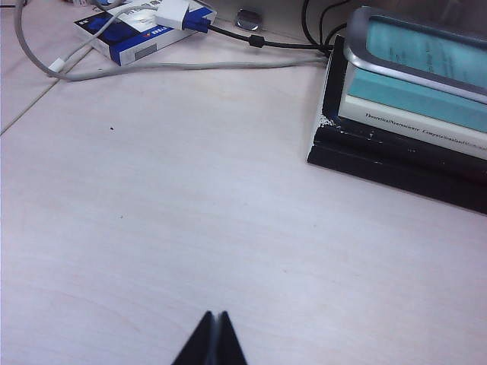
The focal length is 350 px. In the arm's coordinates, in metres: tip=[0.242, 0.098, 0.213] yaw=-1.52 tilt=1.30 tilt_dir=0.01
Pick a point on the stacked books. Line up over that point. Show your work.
Stacked books: at (415, 122)
Going straight down, the gripper lands: below the picture
Error right in the picture ≈ 0.198 m
Error up in the picture ≈ 0.265 m
Picture right, in the arm's axes = (cos(yaw), sin(yaw)) = (cos(-1.52), sin(-1.52)) = (0.051, -0.999)
Picture up, in the arm's axes = (-sin(yaw), cos(yaw)) = (0.999, 0.051)
Move = error right · picture right + error up · picture up = 0.198 · (0.051, -0.999) + 0.265 · (0.999, 0.051) = (0.275, -0.184) m
Goal = tip + move = (0.242, 0.098) + (0.275, -0.184) = (0.517, -0.086) m
Distance to move = √(0.275² + (-0.184)²) = 0.331 m
Lined up to begin with (within 0.02 m)? 0.331 ≥ 0.02, so no
